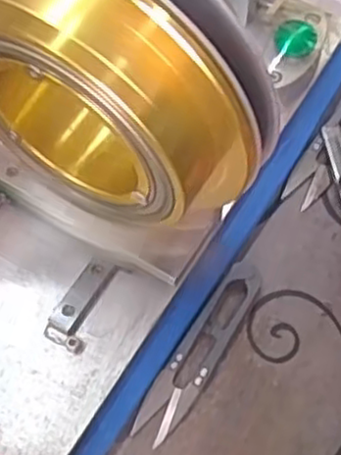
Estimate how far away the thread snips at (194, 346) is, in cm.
35.5
